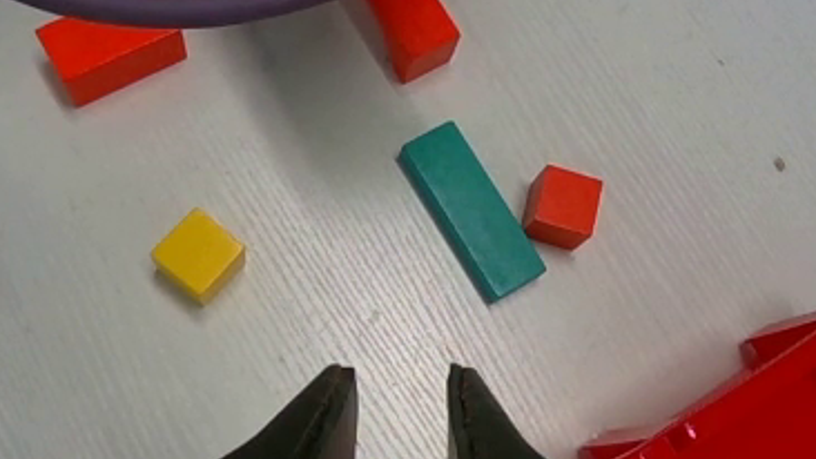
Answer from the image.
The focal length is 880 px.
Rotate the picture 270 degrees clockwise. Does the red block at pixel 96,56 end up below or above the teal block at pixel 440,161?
below
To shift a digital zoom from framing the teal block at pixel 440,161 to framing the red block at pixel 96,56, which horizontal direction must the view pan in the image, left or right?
left
